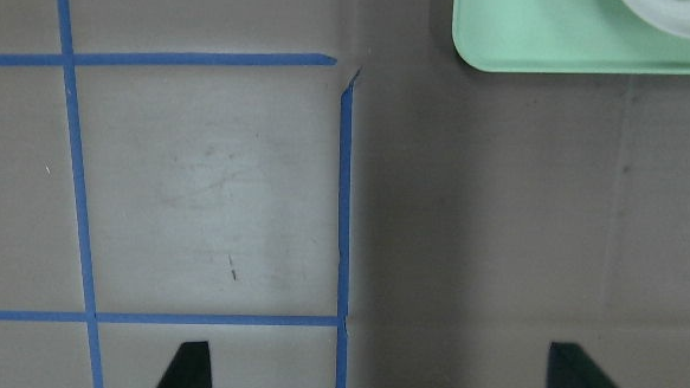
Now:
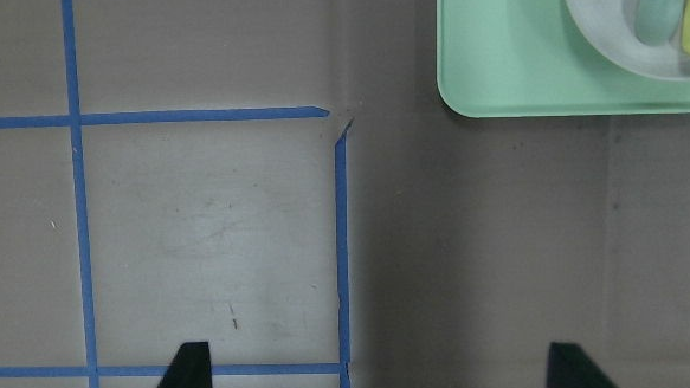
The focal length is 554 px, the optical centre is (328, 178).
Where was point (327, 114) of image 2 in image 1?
[334, 62]
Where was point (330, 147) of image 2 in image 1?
[336, 97]
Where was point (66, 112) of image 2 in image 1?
[59, 51]
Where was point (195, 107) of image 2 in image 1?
[195, 50]
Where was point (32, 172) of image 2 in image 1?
[24, 114]
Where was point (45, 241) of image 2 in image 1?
[39, 186]
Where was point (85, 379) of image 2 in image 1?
[84, 324]
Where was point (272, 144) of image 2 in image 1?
[276, 93]
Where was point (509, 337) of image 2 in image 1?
[509, 296]
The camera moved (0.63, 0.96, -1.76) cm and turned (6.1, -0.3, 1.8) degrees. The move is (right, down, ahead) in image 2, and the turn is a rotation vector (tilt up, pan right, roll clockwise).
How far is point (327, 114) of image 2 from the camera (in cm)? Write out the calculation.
Same point in image 1: (334, 62)
Lens distortion: small
With the camera's turn undone = (334, 62) rotated by (-6.1, 0.3, -1.8) degrees = (334, 122)
Parallax in y = 122 - 114 = 8 px, too small to triangulate
Depth by eye: about 49.9 cm
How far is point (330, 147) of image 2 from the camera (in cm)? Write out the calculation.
Same point in image 1: (336, 97)
Lens distortion: small
With the camera's turn undone = (336, 97) rotated by (-6.1, 0.3, -1.8) degrees = (337, 156)
Parallax in y = 156 - 147 = 9 px, too small to triangulate
Depth by eye: about 50.2 cm
